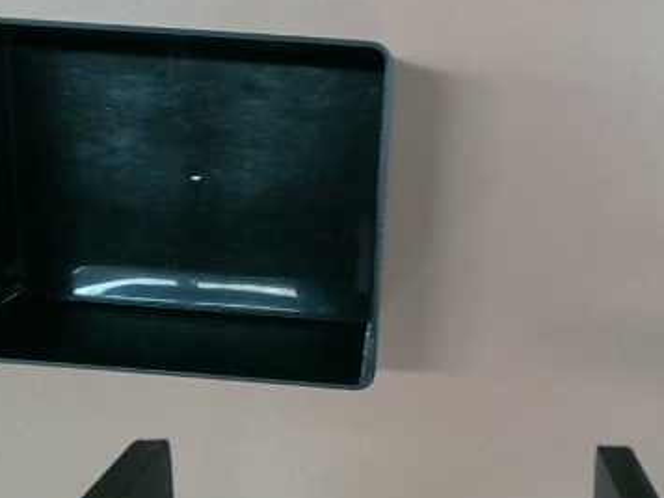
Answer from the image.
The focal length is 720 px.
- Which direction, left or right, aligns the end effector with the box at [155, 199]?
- Left.
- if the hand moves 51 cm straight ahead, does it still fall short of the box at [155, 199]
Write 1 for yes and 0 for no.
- 0
